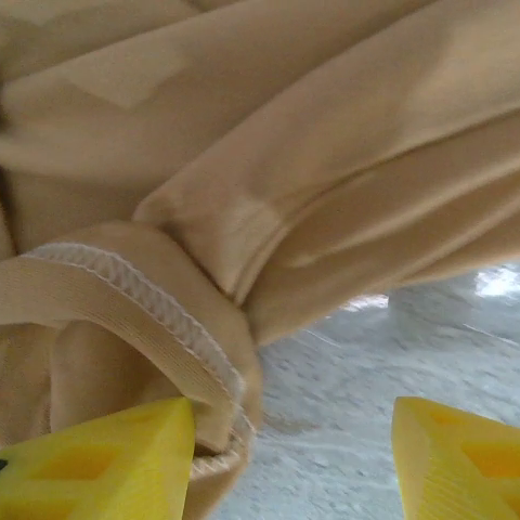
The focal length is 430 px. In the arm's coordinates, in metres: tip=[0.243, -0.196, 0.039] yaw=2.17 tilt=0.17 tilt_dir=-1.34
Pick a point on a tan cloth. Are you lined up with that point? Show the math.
Tan cloth: at (173, 178)
Going straight down, the gripper lands at: (306, 358)
Gap right in the picture ≈ -0.028 m
Gap up in the picture ≈ 0.049 m
Picture right, in the arm's axes = (cos(yaw), sin(yaw)) = (cos(2.17), sin(2.17)) = (-0.564, 0.826)
Picture up, in the arm's axes = (-sin(yaw), cos(yaw)) = (-0.826, -0.564)
Move = gap right · picture right + gap up · picture up = -0.028 · (-0.564, 0.826) + 0.049 · (-0.826, -0.564) = (-0.025, -0.051) m
New position = tip + move = (0.243, -0.196) + (-0.025, -0.051) = (0.218, -0.247) m
Length of the move = √((-0.025)² + (-0.051)²) = 0.057 m
Lined up (within 0.02 m)? 0.057 ≥ 0.02, so no
